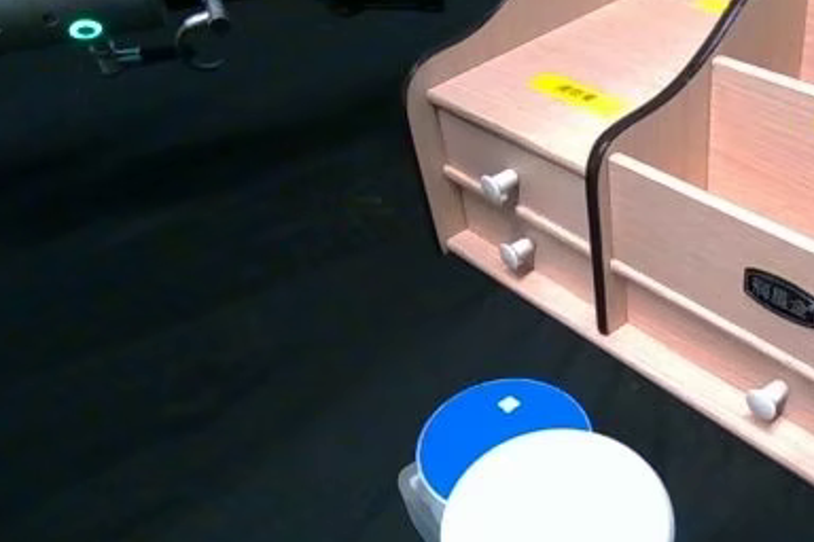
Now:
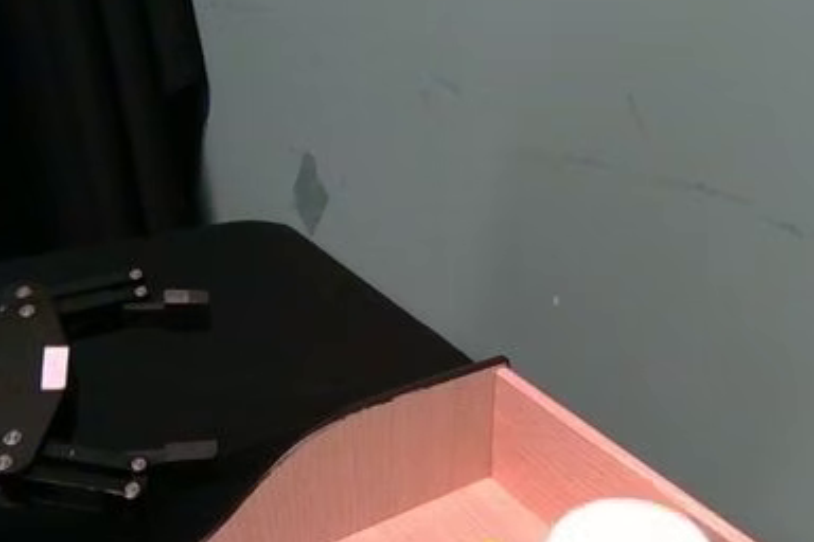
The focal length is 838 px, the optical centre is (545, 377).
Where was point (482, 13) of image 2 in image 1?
out of view
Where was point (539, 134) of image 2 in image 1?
out of view
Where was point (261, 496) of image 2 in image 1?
out of view
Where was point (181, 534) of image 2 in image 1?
hidden
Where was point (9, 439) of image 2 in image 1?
out of view
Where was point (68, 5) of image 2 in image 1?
out of view
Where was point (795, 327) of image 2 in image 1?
out of view
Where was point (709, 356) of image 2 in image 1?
out of view
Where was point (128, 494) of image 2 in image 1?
out of view
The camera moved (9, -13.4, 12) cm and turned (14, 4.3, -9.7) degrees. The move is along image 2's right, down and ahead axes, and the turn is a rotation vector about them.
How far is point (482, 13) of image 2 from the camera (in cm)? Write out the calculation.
Match in image 1: out of view, so can't triangulate
Depth ~ 49.9 cm
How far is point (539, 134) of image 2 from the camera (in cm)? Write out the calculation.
Match in image 1: out of view, so can't triangulate
Depth ~ 49.0 cm
